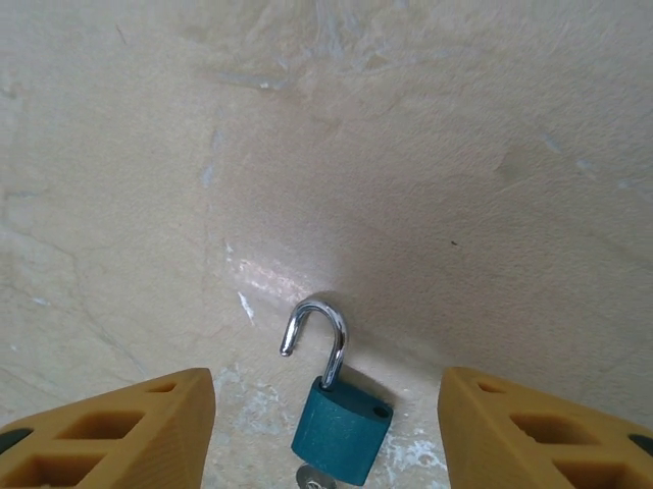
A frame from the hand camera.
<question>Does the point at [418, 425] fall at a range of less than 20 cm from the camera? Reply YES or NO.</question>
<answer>YES</answer>
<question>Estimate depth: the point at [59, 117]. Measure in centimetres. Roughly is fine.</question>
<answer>approx. 15 cm</answer>
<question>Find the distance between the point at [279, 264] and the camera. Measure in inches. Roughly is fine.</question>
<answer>approx. 5 in</answer>
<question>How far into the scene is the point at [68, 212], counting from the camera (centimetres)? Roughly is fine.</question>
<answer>approx. 16 cm</answer>
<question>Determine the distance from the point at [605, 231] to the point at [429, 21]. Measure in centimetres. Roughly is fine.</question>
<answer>approx. 6 cm</answer>
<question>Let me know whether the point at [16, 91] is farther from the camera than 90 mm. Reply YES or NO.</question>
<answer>YES</answer>
